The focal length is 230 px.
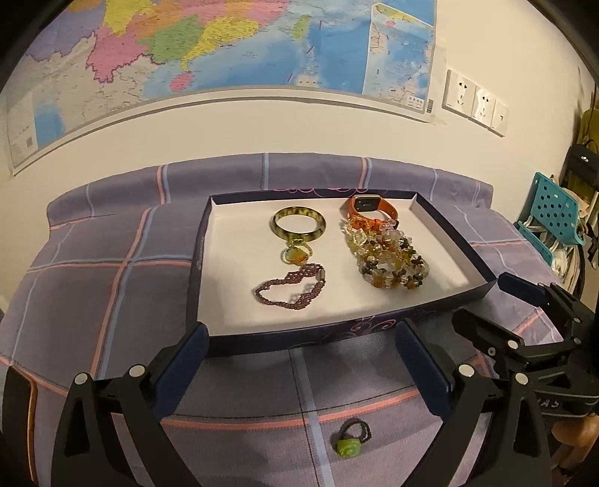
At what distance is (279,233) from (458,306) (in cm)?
20.5

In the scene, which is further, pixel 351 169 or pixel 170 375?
pixel 351 169

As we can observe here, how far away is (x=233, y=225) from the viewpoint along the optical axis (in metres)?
0.260

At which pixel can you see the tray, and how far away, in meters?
[285,339], 0.145 meters

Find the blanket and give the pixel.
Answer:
[94,300]

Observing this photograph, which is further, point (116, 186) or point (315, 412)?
point (116, 186)

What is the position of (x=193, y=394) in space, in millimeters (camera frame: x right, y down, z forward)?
(-73, 92, 124)

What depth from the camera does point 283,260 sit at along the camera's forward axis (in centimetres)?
22.5

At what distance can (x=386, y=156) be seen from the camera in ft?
1.227

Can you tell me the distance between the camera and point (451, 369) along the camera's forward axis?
0.211 feet

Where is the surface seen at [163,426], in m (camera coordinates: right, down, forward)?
(-0.090, 0.111, 0.101)

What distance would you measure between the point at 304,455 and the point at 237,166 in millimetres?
357

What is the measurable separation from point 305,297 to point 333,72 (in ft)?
1.065

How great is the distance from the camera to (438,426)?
0.111 m

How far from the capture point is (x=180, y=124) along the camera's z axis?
0.898 ft

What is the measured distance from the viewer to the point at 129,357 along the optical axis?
0.131m

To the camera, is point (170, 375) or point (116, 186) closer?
point (170, 375)

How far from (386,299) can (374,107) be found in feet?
1.028

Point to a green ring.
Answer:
(350, 446)

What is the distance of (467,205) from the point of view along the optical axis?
44.5 cm
